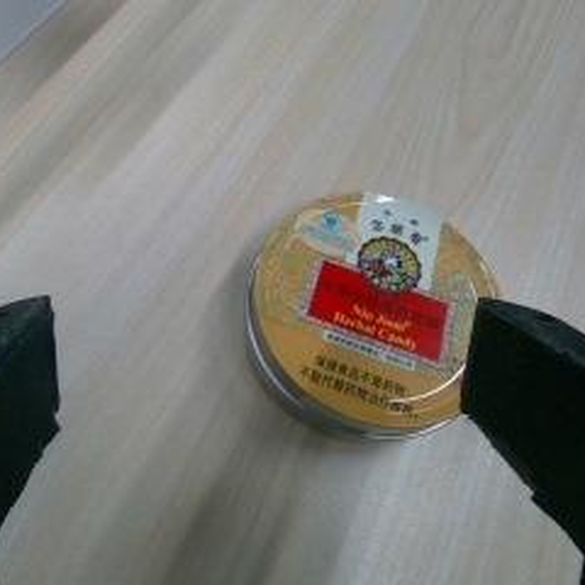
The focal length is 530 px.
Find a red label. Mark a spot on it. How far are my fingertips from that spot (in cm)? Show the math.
Where the fingertips would meet: pixel (259, 327), depth ~ 11.4 cm
Red label: pixel (398, 320), depth ~ 14.0 cm
Ahead = object depth - fingertip depth = 14.0 - 11.4 = 2.6 cm
Right of the fingertips ~ 3.9 cm
Down from the fingertips ~ 0.0 cm
Straight-line distance = sqrt(ahead**2 + right**2 + down**2) = sqrt(2.6**2 + 3.9**2 + 0.0**2) = 4.7 cm
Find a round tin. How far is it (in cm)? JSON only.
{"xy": [371, 276], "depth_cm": 14.5}
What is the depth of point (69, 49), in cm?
20.4
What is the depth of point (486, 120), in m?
0.207
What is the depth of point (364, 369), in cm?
13.3
